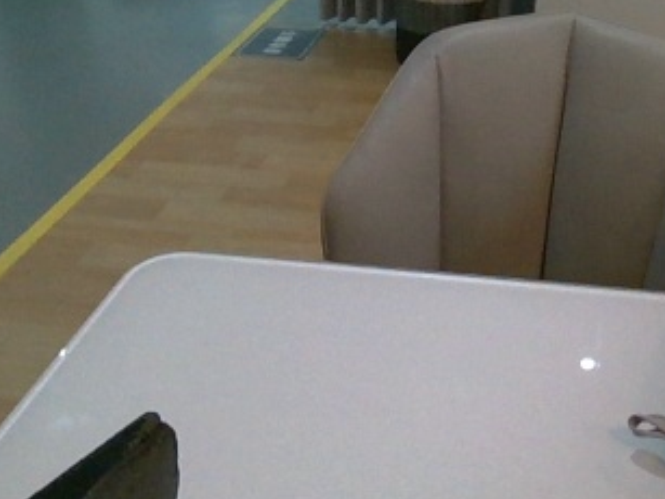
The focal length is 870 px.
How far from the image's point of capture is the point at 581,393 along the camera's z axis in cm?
63.3

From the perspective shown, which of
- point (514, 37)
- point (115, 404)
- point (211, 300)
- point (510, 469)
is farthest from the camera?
point (514, 37)

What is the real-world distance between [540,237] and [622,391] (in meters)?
0.362

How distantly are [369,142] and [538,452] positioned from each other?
441 millimetres

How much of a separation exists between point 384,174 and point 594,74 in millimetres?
246

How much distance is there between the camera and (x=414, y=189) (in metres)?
0.950

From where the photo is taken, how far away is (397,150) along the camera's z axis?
3.048 ft

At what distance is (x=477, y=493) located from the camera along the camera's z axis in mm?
555

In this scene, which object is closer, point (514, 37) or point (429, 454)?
point (429, 454)

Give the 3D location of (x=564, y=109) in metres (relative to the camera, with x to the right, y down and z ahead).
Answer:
(0.250, -0.151, 0.913)

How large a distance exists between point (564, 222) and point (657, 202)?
10.9cm

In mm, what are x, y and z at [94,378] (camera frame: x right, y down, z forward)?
(-181, 100, 693)

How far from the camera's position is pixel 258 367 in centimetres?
69.5

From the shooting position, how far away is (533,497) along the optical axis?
0.548 metres

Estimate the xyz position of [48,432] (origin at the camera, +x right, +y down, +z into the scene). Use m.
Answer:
(-0.198, 0.130, 0.638)

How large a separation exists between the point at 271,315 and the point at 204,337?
5.9 cm

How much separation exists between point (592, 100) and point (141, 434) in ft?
2.857

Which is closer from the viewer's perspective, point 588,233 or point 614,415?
point 614,415

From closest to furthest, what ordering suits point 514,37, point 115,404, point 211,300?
point 115,404
point 211,300
point 514,37

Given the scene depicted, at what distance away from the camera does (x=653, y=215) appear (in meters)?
0.891

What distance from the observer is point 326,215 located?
93.8 centimetres

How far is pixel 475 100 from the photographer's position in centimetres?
92.9
